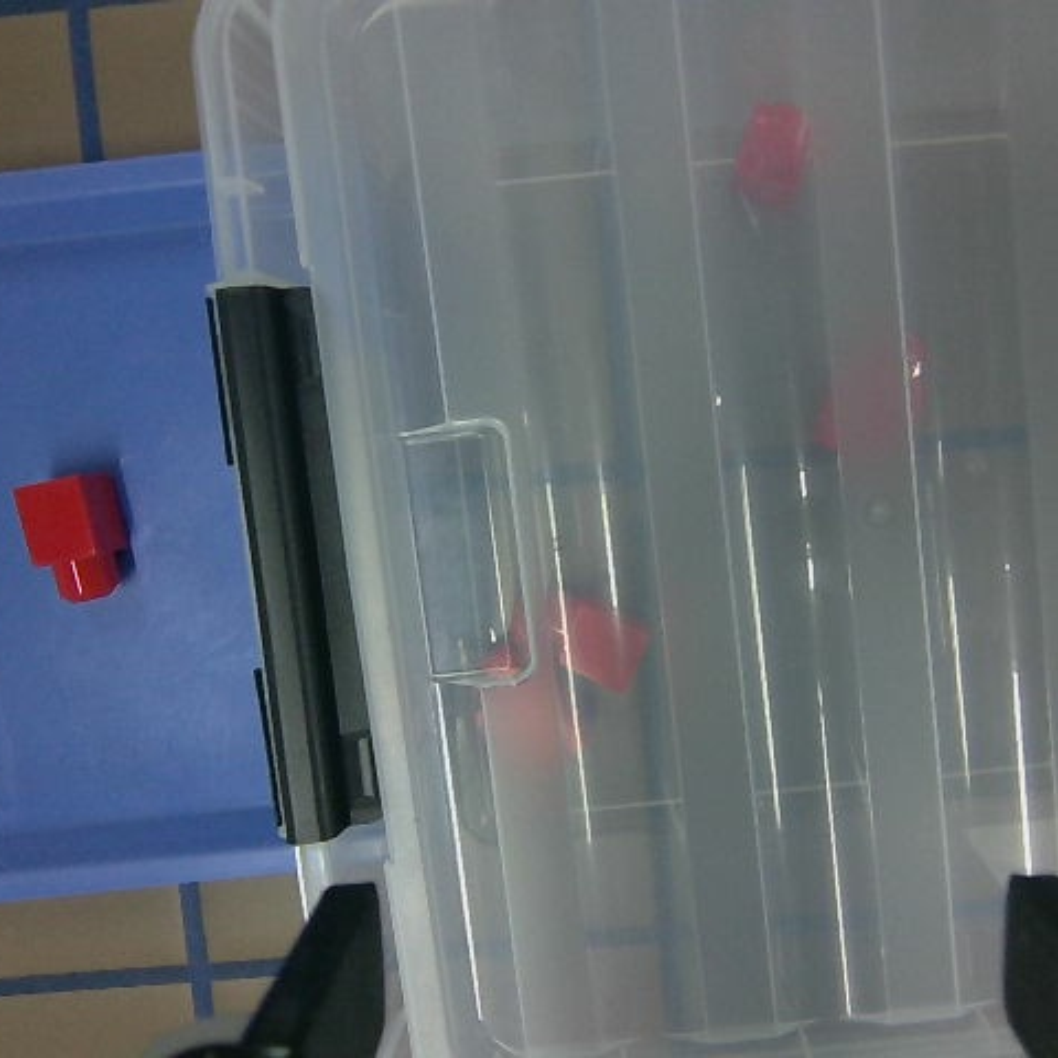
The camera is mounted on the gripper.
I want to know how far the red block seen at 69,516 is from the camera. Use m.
0.475 meters
